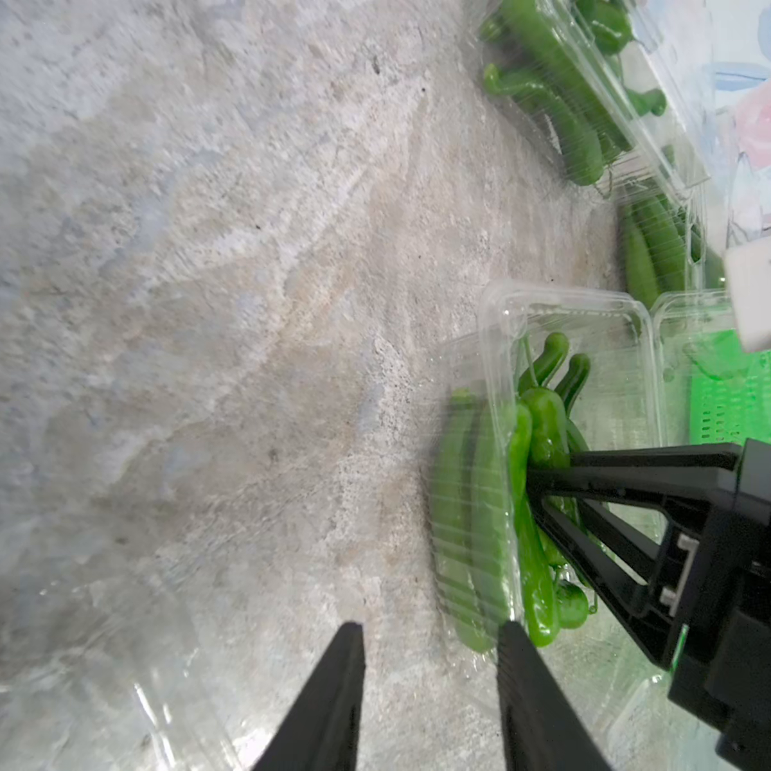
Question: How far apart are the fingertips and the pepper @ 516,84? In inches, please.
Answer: 9.5

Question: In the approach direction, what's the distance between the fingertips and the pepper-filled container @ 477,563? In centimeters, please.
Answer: 5.8

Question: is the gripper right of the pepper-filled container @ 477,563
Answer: No.

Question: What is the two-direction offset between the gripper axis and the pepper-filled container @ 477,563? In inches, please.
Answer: right 0.7; down 1.7

